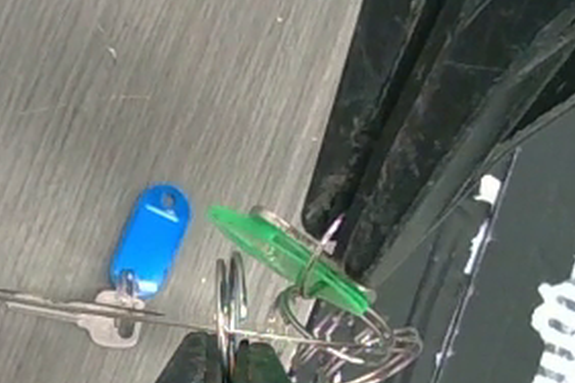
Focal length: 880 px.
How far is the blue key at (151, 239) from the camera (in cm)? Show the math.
Real size ≈ 4.7 cm
Endpoints: (128, 292), (175, 186)
Size in pixels = √((175 − 128)² + (292 − 186)²) = 116 px
Depth = focal length × real size ÷ size in pixels = 880 × 4.7 ÷ 116 = 35.7 cm
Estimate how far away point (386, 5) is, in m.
0.103
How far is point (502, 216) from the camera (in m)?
0.388
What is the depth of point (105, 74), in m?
0.358
